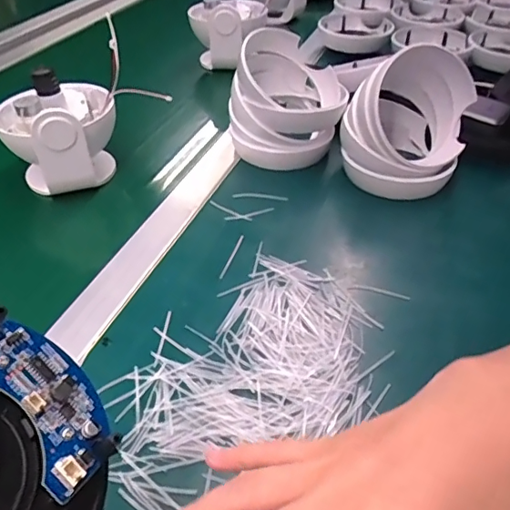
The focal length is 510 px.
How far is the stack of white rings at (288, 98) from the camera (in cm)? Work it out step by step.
Endpoints: (286, 29), (286, 170)
Real size ≈ 15.1 cm
Size in pixels = 170 − 29 = 141 px
Depth = focal length × real size / size in pixels = 510 × 15.1 / 141 = 54.6 cm
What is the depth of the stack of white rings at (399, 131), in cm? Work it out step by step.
Endpoints: (413, 44), (413, 200)
Real size ≈ 15.5 cm
Size in pixels = 200 − 44 = 156 px
Depth = focal length × real size / size in pixels = 510 × 15.5 / 156 = 50.7 cm
